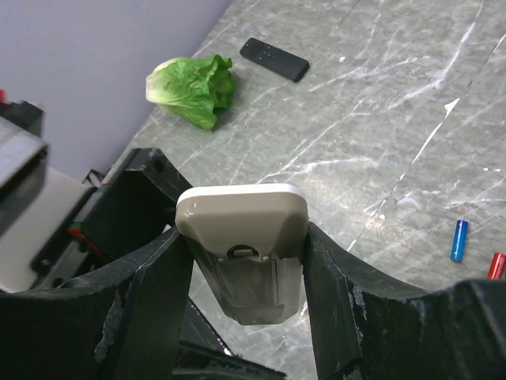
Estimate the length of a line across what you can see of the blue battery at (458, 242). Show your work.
Actual size ≈ 4.5 cm
Endpoints: (455, 261), (463, 220)
Size in pixels = √((463 − 455)² + (261 − 220)²) = 42 px
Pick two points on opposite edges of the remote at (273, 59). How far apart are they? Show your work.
Actual size ≈ 3.9 cm
Endpoints: (269, 69), (278, 49)
Size in pixels = √((278 − 269)² + (69 − 49)²) = 22 px
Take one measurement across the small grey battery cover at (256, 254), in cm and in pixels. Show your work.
Actual size ≈ 4.6 cm
Endpoints: (194, 257), (303, 252)
Size in pixels = √((303 − 194)² + (257 − 252)²) = 109 px
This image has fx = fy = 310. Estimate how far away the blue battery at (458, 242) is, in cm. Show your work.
Depth = focal length × actual size / size in pixels = 310 × 4.5 / 42 = 33.2 cm
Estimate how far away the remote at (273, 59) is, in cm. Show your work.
Depth = focal length × actual size / size in pixels = 310 × 3.9 / 22 = 55.0 cm
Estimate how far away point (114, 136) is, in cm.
67.3
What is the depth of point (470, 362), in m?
0.03
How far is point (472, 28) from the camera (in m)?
0.40
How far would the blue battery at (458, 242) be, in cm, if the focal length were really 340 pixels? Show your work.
Depth = focal length × actual size / size in pixels = 340 × 4.5 / 42 = 36.4 cm
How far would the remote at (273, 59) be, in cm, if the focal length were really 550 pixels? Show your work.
Depth = focal length × actual size / size in pixels = 550 × 3.9 / 22 = 97.5 cm
